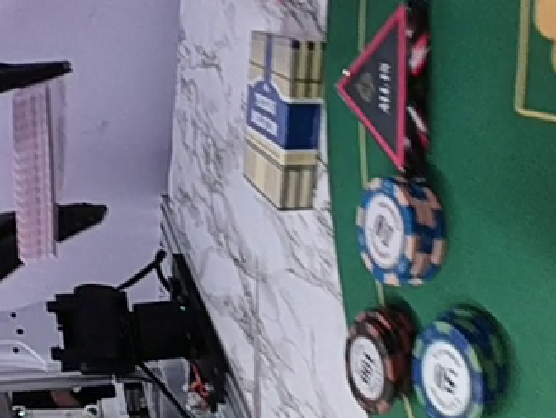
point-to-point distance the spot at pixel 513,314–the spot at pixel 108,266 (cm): 68.8
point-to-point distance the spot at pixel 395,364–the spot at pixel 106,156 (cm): 56.8
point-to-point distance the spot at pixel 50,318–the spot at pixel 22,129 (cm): 37.6
